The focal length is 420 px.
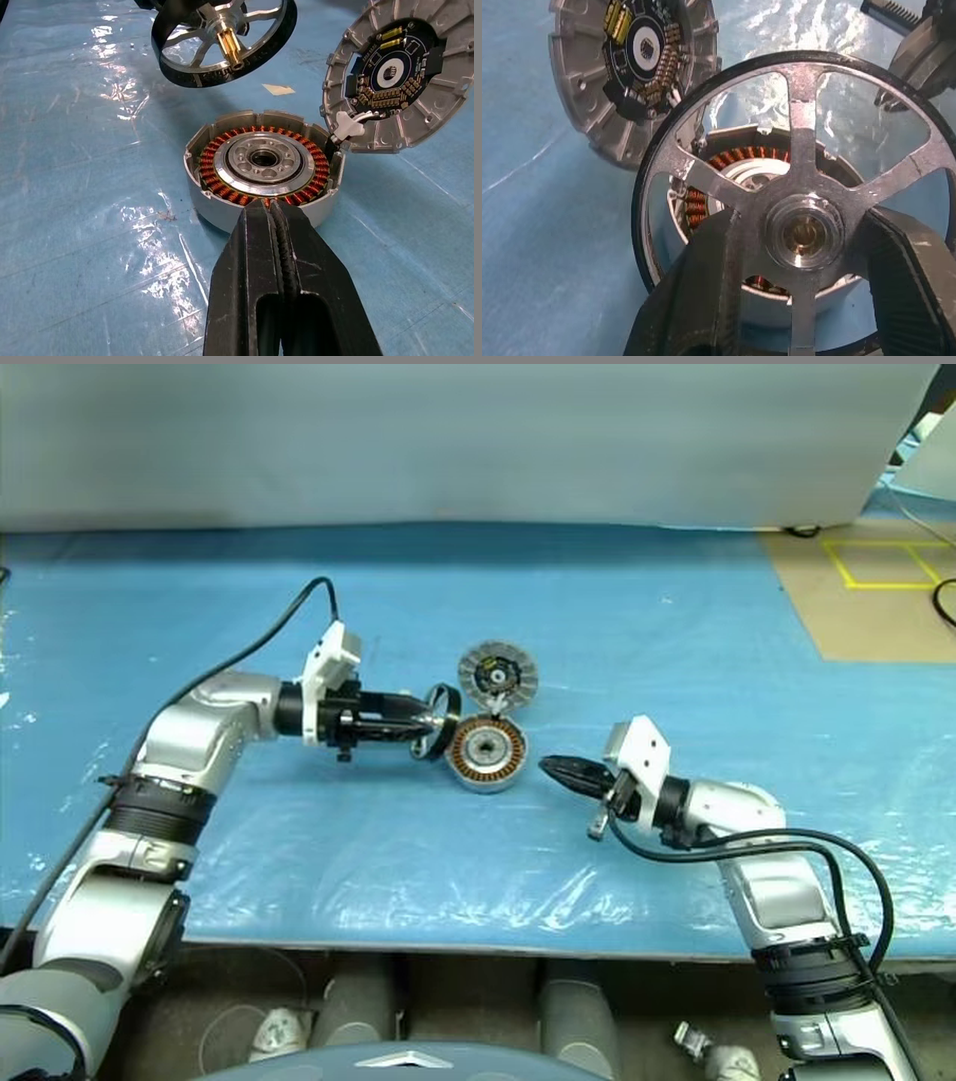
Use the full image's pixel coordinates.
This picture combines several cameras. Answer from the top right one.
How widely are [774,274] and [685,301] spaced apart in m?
0.034

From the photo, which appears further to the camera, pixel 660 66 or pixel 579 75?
pixel 660 66

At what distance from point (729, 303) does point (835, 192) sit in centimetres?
3.9

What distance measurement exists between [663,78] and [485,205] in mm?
97

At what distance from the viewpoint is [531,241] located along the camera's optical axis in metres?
0.179

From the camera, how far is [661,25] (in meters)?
0.158

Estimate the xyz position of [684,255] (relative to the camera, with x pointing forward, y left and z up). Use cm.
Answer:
(7.5, 0.6, -1.4)

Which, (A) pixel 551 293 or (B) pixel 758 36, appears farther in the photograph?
(B) pixel 758 36

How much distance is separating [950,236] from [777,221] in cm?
4.4

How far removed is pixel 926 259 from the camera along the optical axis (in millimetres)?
67

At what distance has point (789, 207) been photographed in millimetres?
92

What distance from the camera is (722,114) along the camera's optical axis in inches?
9.91

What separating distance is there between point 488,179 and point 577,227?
0.048 metres

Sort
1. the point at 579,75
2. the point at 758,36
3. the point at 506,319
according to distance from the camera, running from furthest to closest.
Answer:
the point at 758,36
the point at 506,319
the point at 579,75

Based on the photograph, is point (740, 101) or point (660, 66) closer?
point (660, 66)

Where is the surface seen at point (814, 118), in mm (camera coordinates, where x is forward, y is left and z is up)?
(93, -22, 13)

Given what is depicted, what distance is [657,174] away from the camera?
101 millimetres

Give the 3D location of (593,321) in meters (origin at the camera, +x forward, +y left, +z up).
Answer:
(0.161, 0.047, -0.054)

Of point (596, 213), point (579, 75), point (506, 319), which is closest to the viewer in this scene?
point (579, 75)

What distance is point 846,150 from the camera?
252 mm

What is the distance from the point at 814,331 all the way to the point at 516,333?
0.113 meters

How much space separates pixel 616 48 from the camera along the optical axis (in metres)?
0.139

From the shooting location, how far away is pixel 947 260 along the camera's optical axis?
0.066m
